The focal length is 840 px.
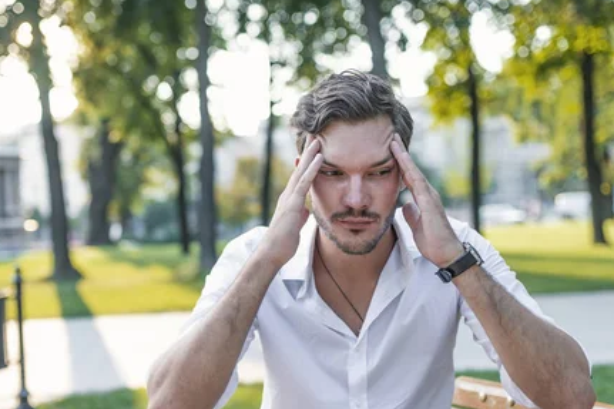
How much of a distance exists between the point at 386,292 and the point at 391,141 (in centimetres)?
45

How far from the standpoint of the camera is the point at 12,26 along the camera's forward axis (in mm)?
21273

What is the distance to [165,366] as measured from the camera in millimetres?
2371

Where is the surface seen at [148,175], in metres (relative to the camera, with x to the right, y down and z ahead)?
(-10.41, -1.88, 54.80)

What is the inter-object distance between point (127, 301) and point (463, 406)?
46.2 ft

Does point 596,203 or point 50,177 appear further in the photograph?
point 596,203

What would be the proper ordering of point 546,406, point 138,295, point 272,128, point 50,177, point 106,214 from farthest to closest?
1. point 106,214
2. point 272,128
3. point 50,177
4. point 138,295
5. point 546,406

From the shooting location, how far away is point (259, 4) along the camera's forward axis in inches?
905

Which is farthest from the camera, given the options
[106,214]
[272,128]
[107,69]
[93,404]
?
[106,214]

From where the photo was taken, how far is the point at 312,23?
26.7 m

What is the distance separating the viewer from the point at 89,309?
1557 cm

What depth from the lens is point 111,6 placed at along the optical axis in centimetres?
2390

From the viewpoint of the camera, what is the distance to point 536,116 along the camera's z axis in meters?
40.3

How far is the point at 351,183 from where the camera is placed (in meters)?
2.46

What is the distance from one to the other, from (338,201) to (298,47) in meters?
29.0

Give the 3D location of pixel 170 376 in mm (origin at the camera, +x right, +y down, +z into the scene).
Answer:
(-387, 488, 2347)

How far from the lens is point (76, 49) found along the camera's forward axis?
2843cm

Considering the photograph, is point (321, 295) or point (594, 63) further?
point (594, 63)

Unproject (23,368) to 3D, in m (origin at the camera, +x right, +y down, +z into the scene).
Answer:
(-2.58, 1.49, 7.49)

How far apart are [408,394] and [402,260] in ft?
1.34

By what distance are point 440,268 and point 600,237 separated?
29.6 m

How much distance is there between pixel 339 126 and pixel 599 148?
44138 millimetres

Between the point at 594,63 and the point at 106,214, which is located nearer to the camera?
the point at 594,63
